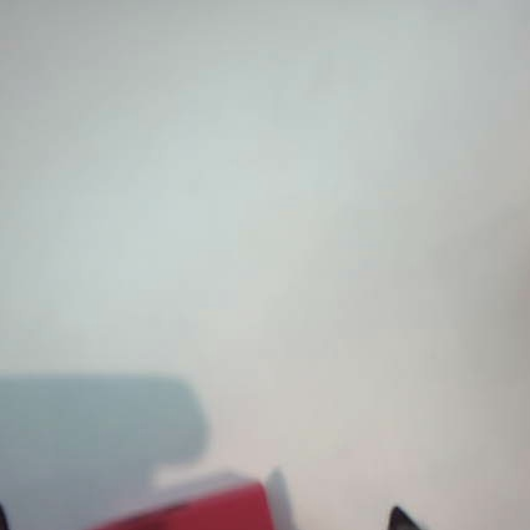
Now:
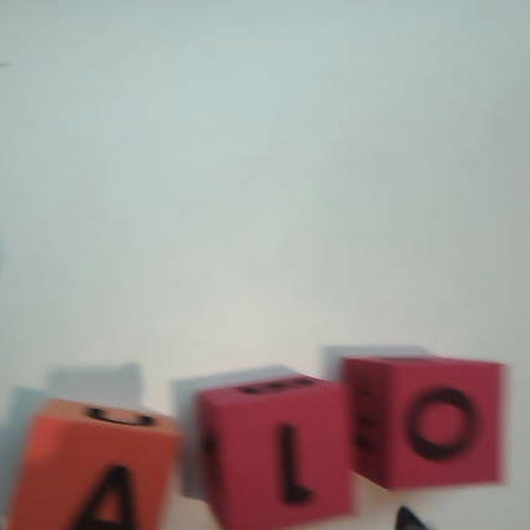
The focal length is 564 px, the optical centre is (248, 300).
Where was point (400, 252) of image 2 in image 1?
[163, 329]
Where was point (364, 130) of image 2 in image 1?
[77, 187]
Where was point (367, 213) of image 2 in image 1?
[102, 291]
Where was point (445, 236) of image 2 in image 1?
[227, 288]
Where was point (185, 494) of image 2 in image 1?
out of view
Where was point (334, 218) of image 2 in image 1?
[55, 311]
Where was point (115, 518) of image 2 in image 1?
out of view
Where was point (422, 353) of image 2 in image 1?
[229, 469]
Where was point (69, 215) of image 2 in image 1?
out of view
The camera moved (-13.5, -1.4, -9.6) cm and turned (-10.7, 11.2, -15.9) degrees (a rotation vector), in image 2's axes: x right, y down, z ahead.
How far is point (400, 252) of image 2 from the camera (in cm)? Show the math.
In image 1: (163, 329)
Lens distortion: small
Without the rotation = (163, 329) rotated by (10.7, -11.2, 15.9) degrees = (55, 181)
Parallax in x = 55 − 400 = -345 px
Pixels from centre = 55 − 248 = -193 px
Depth = (focal length × move right − pixels from centre × move ahead) / parallax = (564 × (-13.5) − (-193) × (-9.6)) / (-345) = (-7614 − 1852.8) / (-345) = -9466.8 / (-345) = 27.4 cm
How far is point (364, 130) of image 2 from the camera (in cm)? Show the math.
In image 1: (77, 187)
Lens distortion: small
Without the rotation = (77, 187) rotated by (10.7, -11.2, 15.9) degrees = (-8, -9)
Parallax in x = -8 − 364 = -372 px
Pixels from centre = -8 − 248 = -256 px
Depth = (focal length × move right − pixels from centre × move ahead) / parallax = (564 × (-13.5) − (-256) × (-9.6)) / (-372) = (-7614 − 2457.6) / (-372) = -10071.6 / (-372) = 27.1 cm
